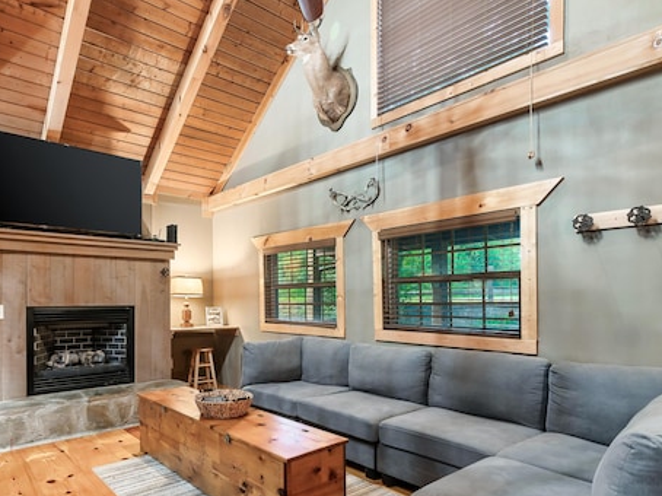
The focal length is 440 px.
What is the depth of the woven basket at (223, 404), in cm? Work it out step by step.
Edge pixels: (195, 402), (252, 402)
Real size ~ 34.9 cm
Size in pixels = 252 - 195 = 57 px
Distance from the camera = focal length * real size / size in pixels = 440 * 34.9 / 57 = 269.4 cm
